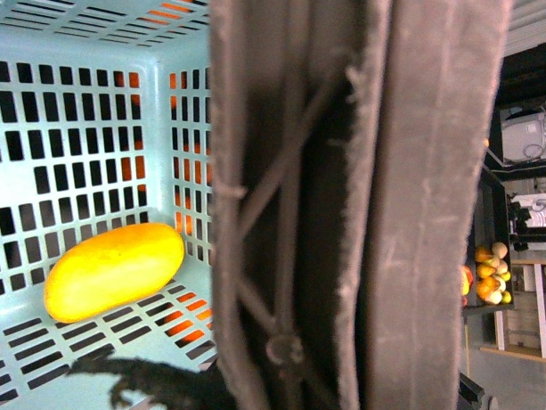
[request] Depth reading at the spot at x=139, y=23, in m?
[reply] 0.231 m
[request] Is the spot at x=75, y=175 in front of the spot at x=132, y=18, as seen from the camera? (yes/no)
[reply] no
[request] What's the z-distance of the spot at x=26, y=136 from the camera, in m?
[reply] 0.261 m
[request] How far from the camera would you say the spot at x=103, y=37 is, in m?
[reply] 0.260 m
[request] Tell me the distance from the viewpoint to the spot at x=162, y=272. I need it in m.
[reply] 0.313 m
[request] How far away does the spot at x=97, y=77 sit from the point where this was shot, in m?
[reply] 0.292 m
